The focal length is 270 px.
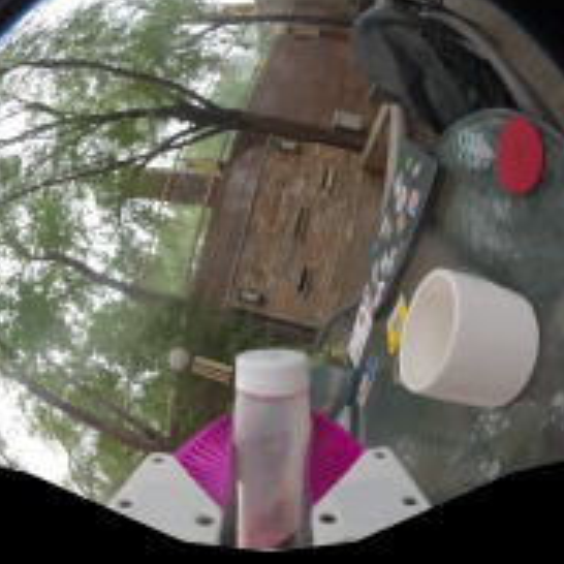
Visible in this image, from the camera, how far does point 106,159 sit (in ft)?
10.82

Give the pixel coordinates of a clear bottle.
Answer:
(271, 441)

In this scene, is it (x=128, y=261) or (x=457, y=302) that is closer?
(x=457, y=302)

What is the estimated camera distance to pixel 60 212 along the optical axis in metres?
2.97

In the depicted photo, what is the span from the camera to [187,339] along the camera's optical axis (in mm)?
3138

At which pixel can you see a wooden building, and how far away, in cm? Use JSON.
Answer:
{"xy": [295, 209], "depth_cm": 352.5}

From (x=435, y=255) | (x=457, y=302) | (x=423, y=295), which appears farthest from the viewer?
(x=435, y=255)

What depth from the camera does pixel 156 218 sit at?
3.74 m

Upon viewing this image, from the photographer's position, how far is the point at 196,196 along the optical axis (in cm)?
369.4

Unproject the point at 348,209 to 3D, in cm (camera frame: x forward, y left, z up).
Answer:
(344.0, -88.4, 97.7)

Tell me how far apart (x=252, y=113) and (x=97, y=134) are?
2.59 m

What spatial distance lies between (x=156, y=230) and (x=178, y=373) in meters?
2.14

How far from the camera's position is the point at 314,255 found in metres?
3.50

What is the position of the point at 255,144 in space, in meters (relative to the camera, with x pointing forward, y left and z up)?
(3.596, 0.364, 2.035)

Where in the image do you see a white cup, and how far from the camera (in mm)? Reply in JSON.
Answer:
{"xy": [469, 336], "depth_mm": 135}

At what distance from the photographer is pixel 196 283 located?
12.024 feet

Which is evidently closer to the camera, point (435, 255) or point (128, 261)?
point (435, 255)

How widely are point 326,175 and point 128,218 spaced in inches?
119.58

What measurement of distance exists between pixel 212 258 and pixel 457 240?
356.3 cm

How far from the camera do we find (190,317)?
3.24 metres
